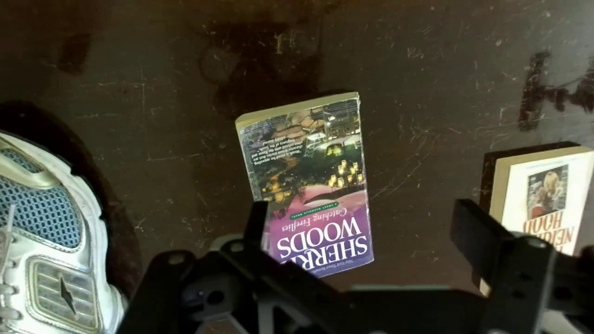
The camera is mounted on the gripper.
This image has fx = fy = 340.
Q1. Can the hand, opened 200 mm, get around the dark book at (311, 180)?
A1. yes

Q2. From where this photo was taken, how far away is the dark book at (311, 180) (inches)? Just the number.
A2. 11.6

